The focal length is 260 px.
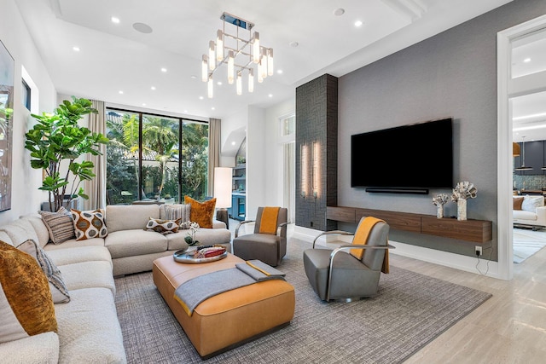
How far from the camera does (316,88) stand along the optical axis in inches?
211

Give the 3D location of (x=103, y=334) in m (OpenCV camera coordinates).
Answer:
(-0.84, 0.76, 1.29)

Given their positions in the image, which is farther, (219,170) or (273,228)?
(219,170)

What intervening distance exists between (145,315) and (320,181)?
3819 millimetres

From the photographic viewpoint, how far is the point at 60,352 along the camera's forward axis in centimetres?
114

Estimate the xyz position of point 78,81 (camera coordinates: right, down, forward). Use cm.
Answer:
(-413, -214, 551)

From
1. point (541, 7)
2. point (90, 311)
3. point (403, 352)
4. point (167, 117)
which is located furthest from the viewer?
point (167, 117)

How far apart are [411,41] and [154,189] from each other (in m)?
7.24

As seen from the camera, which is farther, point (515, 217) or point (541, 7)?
point (515, 217)

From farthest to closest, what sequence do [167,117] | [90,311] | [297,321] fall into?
[167,117], [297,321], [90,311]

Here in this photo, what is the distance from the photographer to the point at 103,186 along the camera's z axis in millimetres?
6785

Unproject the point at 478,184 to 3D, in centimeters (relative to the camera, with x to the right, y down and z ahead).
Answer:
(271, 3, 343)

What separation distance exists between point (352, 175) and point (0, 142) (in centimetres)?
483

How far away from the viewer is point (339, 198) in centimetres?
527

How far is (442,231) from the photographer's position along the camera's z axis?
11.2 feet

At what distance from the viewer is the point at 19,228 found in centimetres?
240

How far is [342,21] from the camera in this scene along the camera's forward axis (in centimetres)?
335

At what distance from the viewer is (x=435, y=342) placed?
6.37ft

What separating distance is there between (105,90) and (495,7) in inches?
287

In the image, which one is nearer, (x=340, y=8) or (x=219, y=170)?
(x=340, y=8)

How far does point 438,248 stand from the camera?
3809mm

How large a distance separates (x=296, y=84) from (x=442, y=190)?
3.56 metres

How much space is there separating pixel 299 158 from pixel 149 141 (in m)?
4.70
